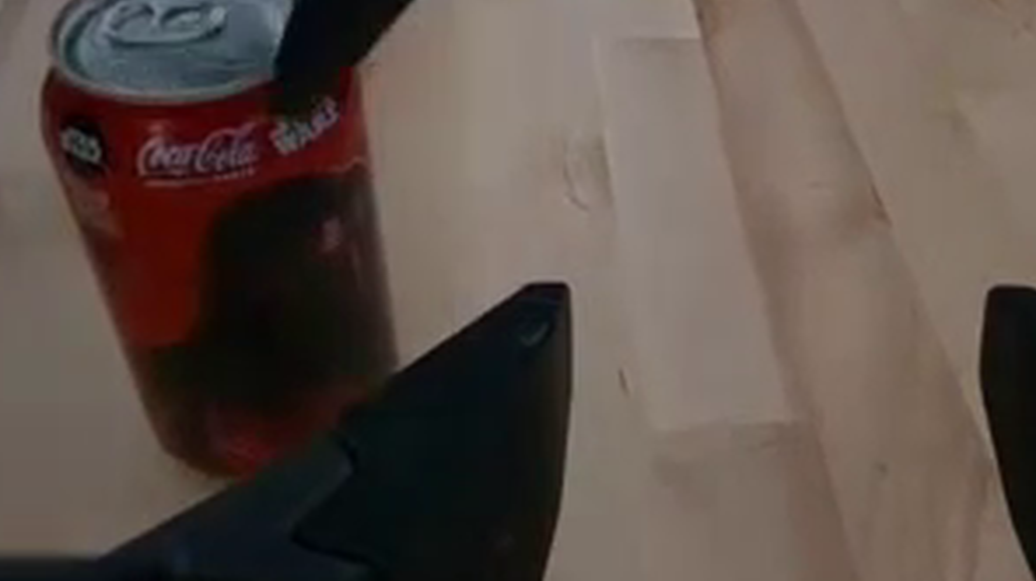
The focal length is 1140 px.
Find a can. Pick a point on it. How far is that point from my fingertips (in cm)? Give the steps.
Where the fingertips would meet: pixel (788, 345), depth ≈ 11.0 cm
Can: pixel (222, 187), depth ≈ 22.4 cm
Forward = object depth − fingertip depth = 22.4 − 11.0 = 11.4 cm
Right of the fingertips ≈ -10.1 cm
Down from the fingertips ≈ -1.1 cm
Distance = √(forward² + right² + down²) = √(11.4² + (-10.1)² + (-1.1)²) = 15.3 cm
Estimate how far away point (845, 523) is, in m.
0.293
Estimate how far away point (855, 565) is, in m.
0.284
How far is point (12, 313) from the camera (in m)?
0.325
